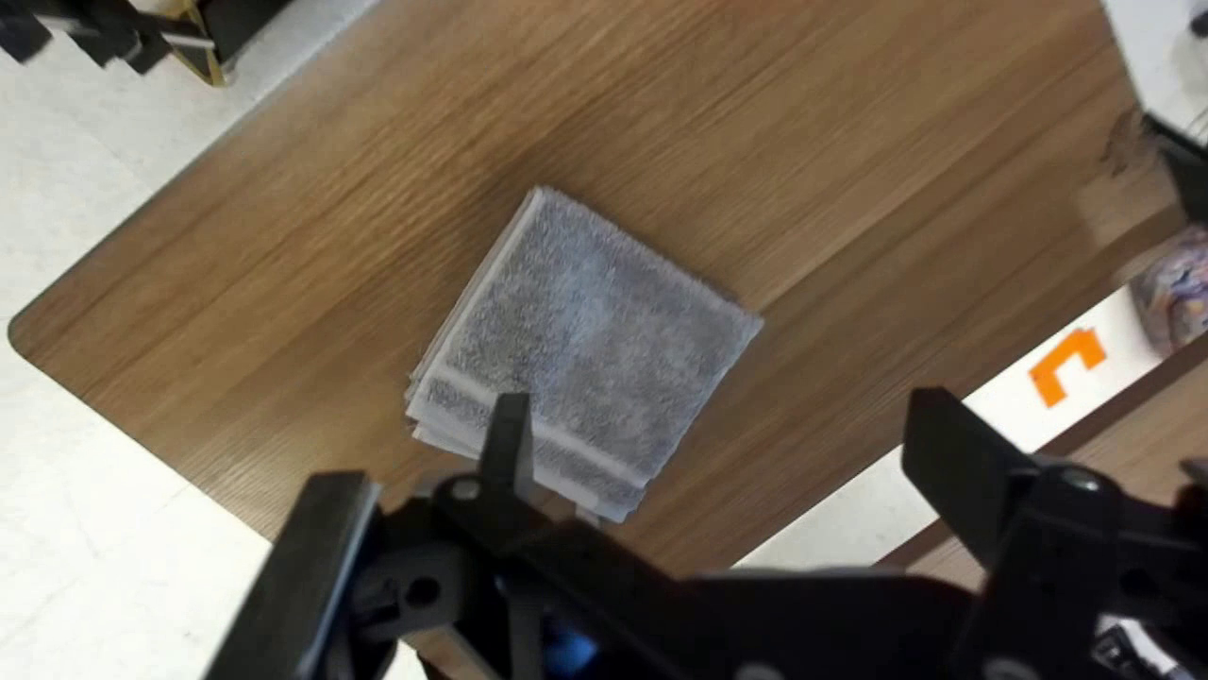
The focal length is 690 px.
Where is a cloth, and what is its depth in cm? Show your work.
Position in the image: (599, 344)
Edge pixels: (461, 296), (682, 438)
Size in pixels = √((682 - 461)² + (438 - 296)²) = 263 px
Physical size ≈ 16.7 cm
Depth = focal length · physical size / size in pixels = 690 · 16.7 / 263 = 43.8 cm
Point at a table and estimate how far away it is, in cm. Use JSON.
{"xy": [878, 179], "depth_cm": 43.5}
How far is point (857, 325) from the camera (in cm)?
46.6
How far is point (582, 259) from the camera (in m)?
0.412
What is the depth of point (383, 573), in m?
0.109
